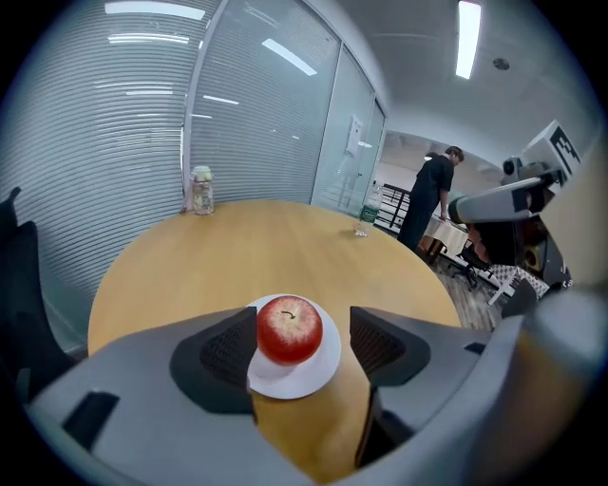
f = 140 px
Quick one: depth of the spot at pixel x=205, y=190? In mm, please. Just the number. 452
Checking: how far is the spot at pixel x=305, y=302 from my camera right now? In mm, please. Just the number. 160
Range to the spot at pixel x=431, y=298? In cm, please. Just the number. 28.1
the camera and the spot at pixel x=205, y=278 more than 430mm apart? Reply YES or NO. NO
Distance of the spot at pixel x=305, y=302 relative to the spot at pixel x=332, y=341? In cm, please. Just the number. 7.8
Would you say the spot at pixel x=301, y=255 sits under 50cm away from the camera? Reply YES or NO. YES
